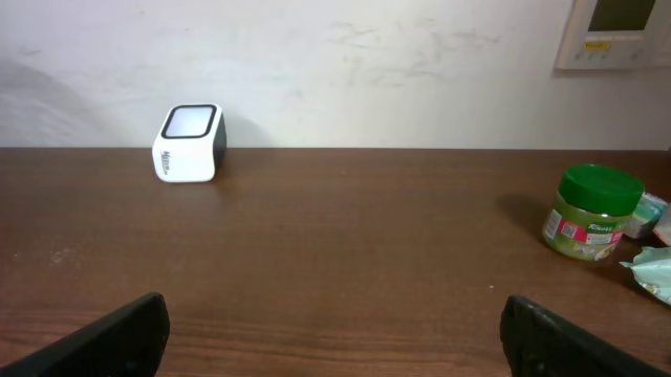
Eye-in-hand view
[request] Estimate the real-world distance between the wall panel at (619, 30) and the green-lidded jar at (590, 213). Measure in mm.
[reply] 362 millimeters
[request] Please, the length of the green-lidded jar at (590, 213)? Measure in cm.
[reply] 9.9 centimeters
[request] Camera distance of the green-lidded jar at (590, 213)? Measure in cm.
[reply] 32.8 centimeters
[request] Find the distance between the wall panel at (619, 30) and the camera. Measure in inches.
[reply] 19.9 inches
